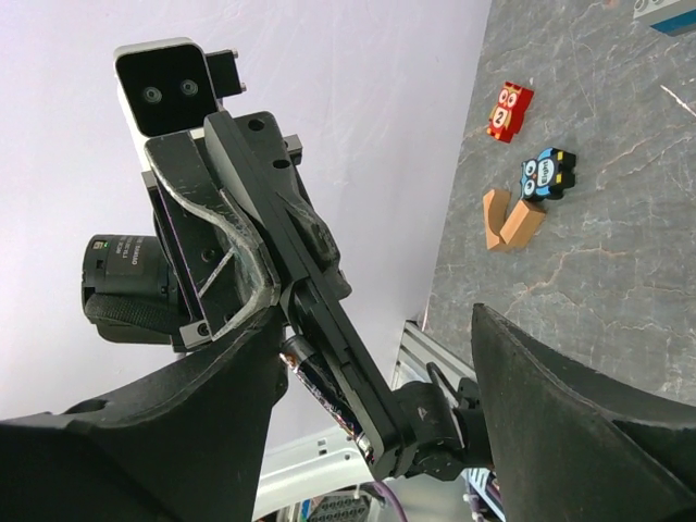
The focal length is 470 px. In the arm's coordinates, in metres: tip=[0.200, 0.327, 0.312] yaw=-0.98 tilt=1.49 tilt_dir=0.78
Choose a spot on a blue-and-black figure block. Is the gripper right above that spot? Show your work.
Blue-and-black figure block: at (547, 171)
Going straight down, the gripper lands at: (376, 316)
Gap right in the image ≈ -0.173 m, after correcting for the viewing angle (in raw pixels, the point is right of the landing spot)
Gap up in the image ≈ 0.266 m
Image right, in the arm's axes = (cos(yaw), sin(yaw)) = (cos(-0.98), sin(-0.98)) = (0.557, -0.830)
Image up, in the arm's axes = (-sin(yaw), cos(yaw)) = (0.830, 0.557)
Move = gap right * image right + gap up * image up = -0.173 * (0.557, -0.830) + 0.266 * (0.830, 0.557) = (0.124, 0.292) m
New position = tip + move = (0.200, 0.327) + (0.124, 0.292) = (0.324, 0.619) m
Distance to move = sqrt(0.124^2 + 0.292^2) = 0.317 m
Lined up (within 0.02 m)? 0.317 >= 0.02, so no
